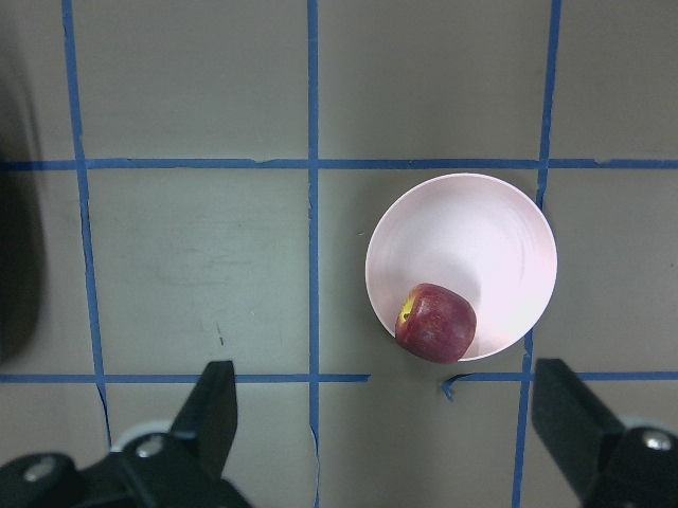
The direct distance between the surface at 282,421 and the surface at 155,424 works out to 0.141 metres.
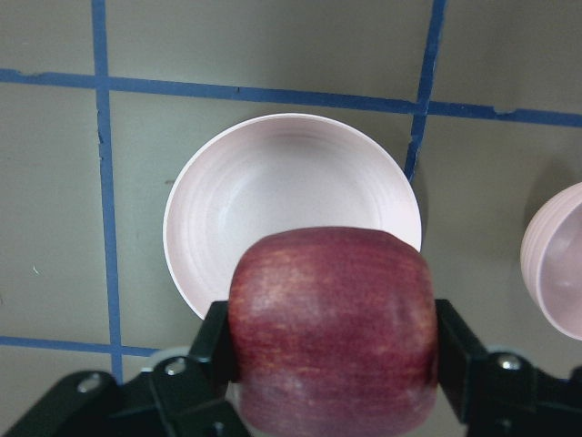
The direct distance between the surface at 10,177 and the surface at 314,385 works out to 0.327 metres.
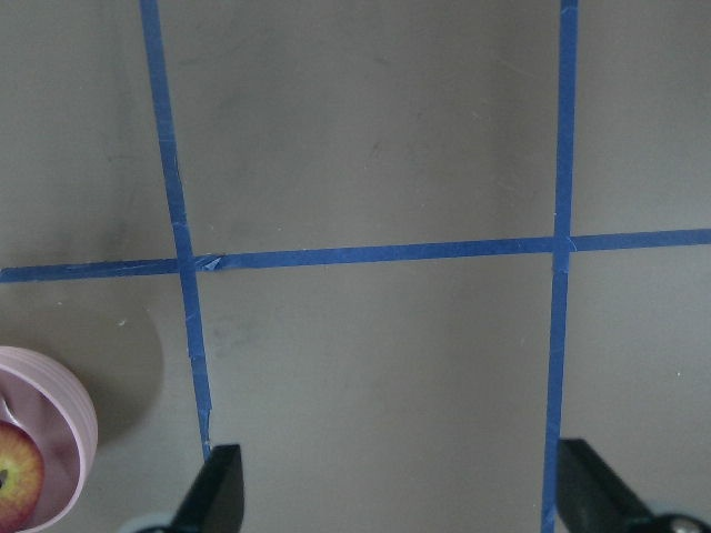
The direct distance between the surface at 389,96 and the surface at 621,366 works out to 0.228 metres.
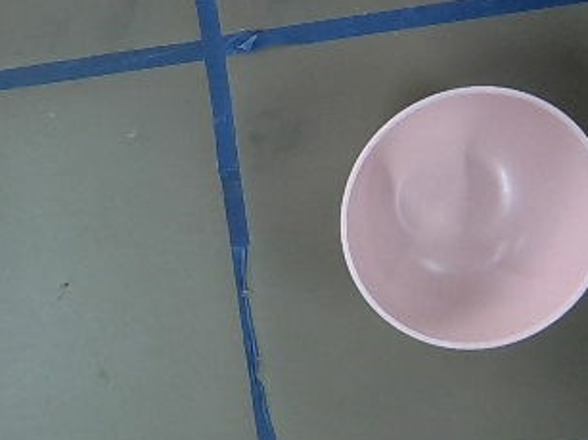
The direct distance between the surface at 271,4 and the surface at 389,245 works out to 0.130 metres.
